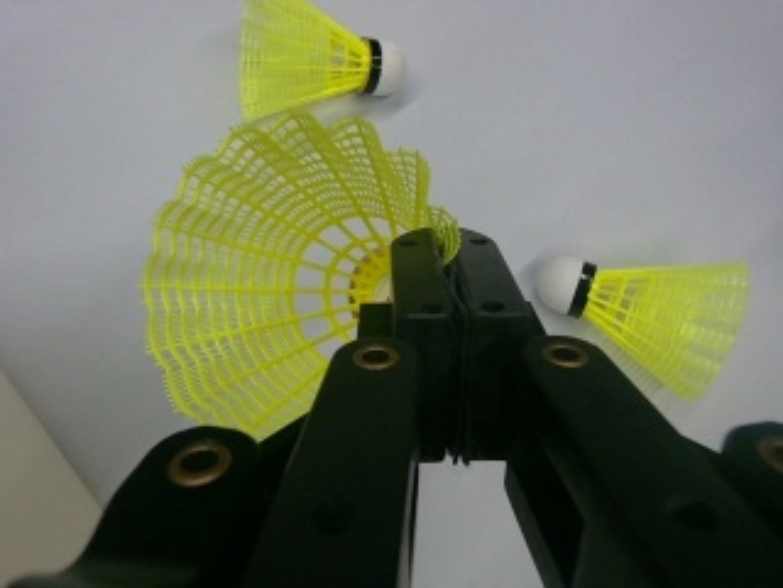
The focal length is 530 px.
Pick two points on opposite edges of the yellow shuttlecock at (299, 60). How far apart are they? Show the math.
Actual span ≈ 8.3 cm
Edges: (241, 60), (402, 60)
Span in the image = 402 − 241 = 161 px
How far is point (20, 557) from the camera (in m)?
0.200
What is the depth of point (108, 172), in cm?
25.1
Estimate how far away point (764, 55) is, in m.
0.327
